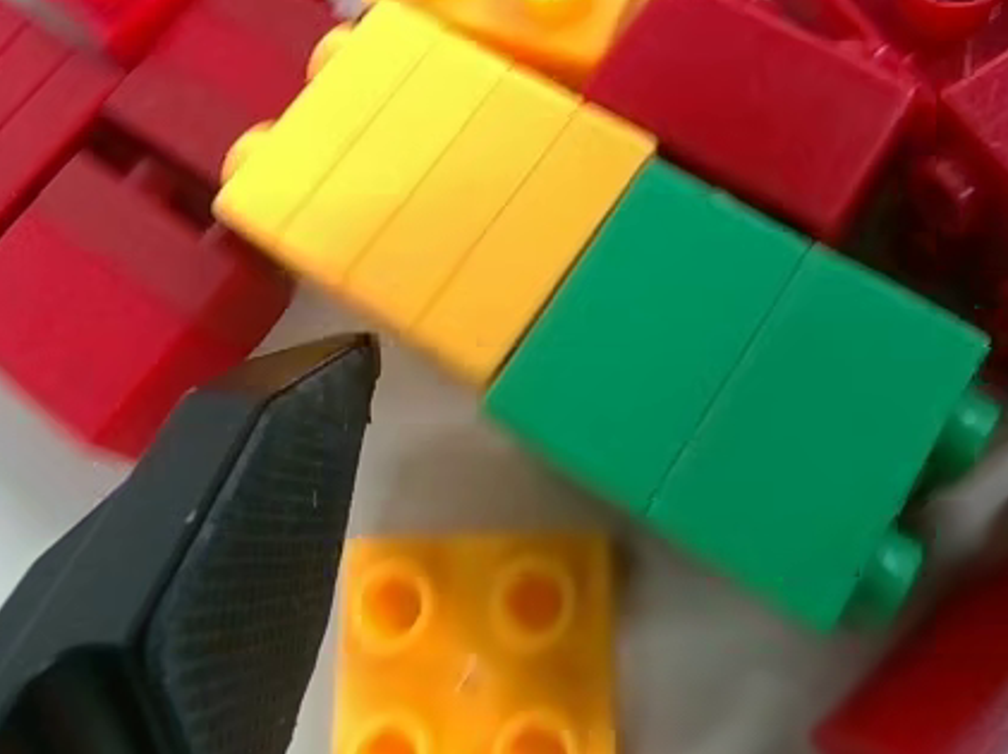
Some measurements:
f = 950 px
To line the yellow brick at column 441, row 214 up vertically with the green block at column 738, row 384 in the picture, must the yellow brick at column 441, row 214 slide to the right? yes
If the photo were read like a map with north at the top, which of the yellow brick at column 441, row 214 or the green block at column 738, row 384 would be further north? the yellow brick
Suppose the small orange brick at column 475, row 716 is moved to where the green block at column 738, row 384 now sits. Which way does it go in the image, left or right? right
